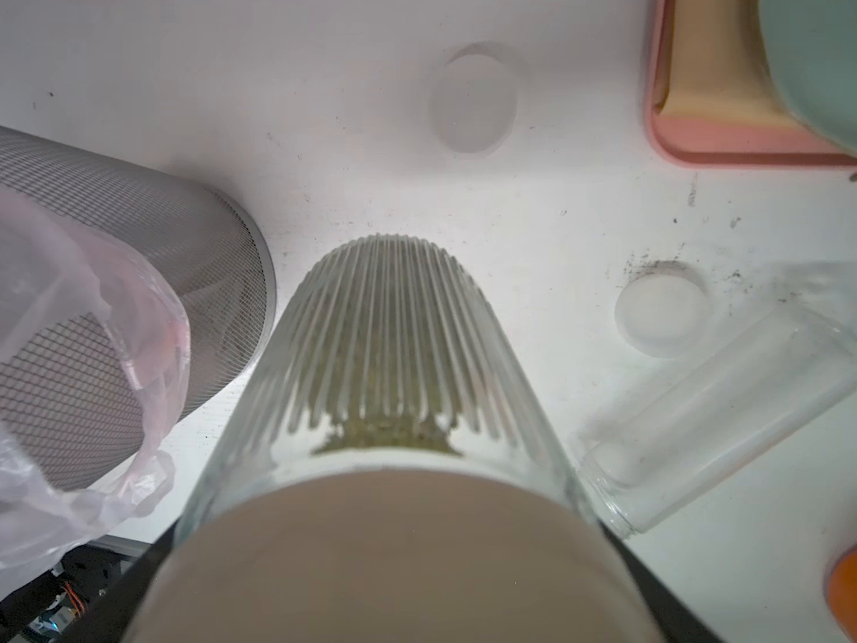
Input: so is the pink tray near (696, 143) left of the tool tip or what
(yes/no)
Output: no
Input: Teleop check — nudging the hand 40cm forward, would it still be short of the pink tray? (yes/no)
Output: no
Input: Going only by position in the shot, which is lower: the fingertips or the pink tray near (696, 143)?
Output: the fingertips
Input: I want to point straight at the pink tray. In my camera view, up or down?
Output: up
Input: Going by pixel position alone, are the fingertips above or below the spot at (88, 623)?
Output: above
